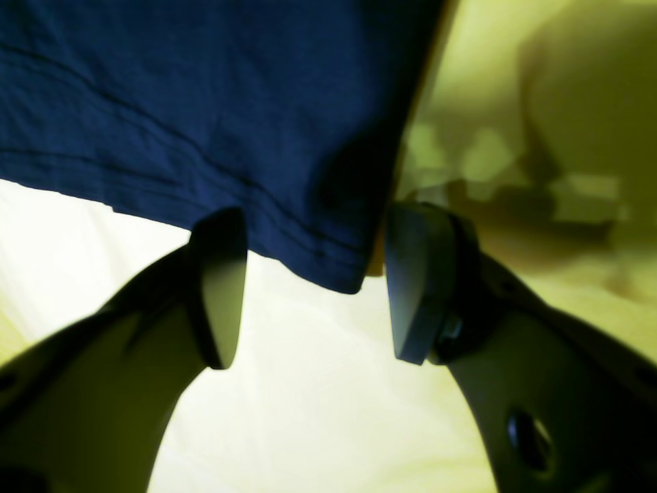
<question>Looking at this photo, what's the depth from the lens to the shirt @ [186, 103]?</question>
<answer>Close to 16.0 cm.</answer>
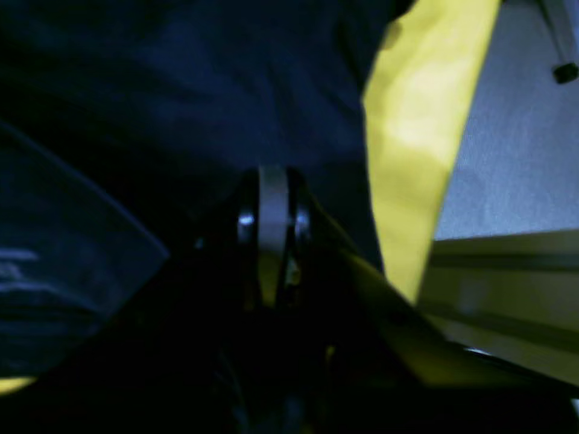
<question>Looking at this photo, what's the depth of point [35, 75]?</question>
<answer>Close to 13.7 cm.</answer>
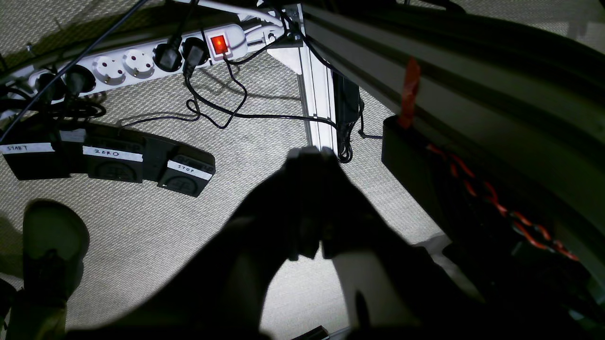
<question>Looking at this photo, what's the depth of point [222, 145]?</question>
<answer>Close to 49.2 cm.</answer>
